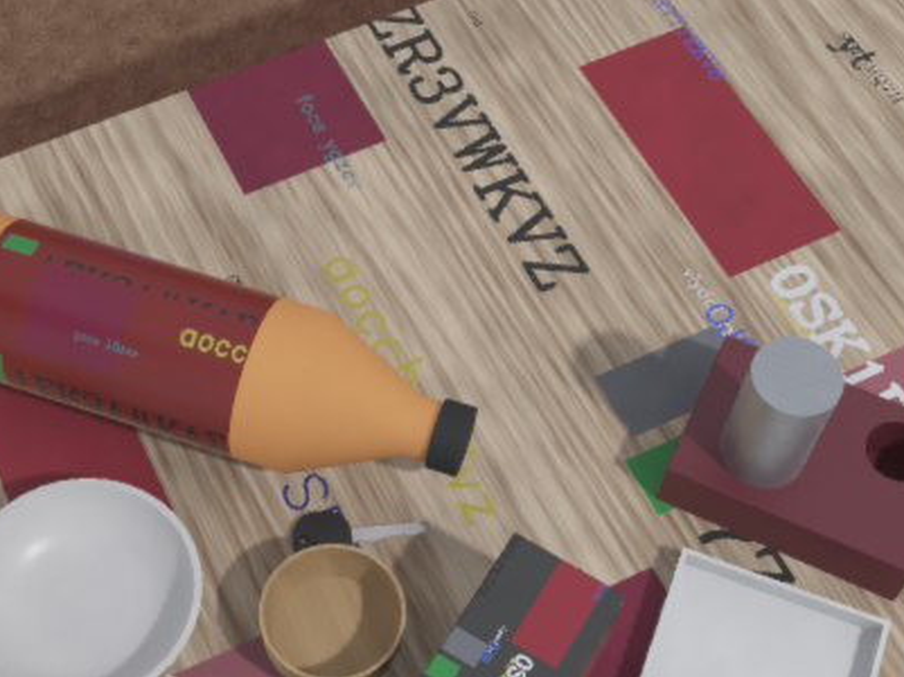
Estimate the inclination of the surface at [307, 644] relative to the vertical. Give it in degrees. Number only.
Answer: 90
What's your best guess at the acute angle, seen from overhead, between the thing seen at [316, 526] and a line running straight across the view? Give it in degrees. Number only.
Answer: 8
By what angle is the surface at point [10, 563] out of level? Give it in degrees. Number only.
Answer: 42
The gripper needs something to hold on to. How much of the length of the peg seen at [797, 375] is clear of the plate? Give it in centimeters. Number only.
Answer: 6.2
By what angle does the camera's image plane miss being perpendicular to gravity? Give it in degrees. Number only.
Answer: 31
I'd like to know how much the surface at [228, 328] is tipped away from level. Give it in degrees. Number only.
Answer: 1
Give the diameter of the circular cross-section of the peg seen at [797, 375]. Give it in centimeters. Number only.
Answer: 3.5
